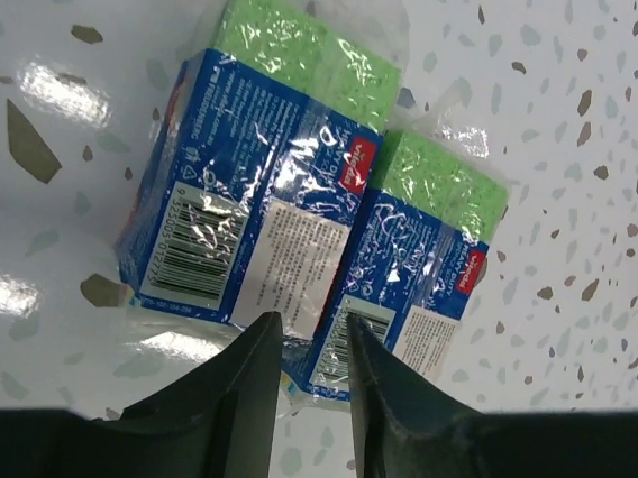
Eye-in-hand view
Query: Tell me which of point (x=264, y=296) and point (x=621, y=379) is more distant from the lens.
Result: point (x=621, y=379)
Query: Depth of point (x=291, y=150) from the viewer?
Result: 16.3 cm
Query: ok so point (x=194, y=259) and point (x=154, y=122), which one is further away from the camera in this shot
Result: point (x=154, y=122)
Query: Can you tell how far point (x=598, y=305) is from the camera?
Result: 37.2 cm
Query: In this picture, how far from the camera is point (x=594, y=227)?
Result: 35.0 cm
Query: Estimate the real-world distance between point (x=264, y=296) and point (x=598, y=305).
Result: 33.8 cm
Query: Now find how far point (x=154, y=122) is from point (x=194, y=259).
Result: 8.0 cm
